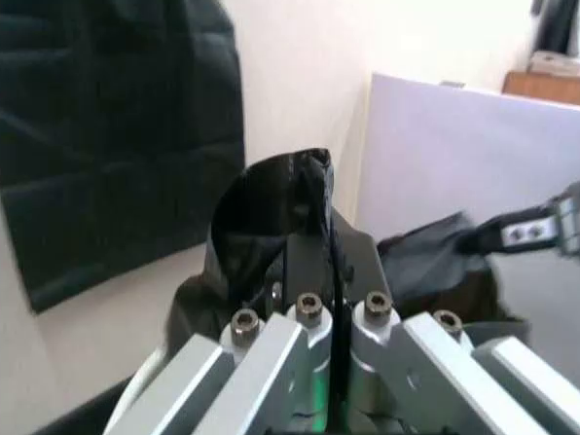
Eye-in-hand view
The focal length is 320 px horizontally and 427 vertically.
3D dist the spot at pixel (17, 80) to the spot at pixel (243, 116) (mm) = 284
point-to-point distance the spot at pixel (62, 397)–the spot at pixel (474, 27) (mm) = 1381
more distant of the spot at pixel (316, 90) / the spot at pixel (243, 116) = spot at pixel (316, 90)
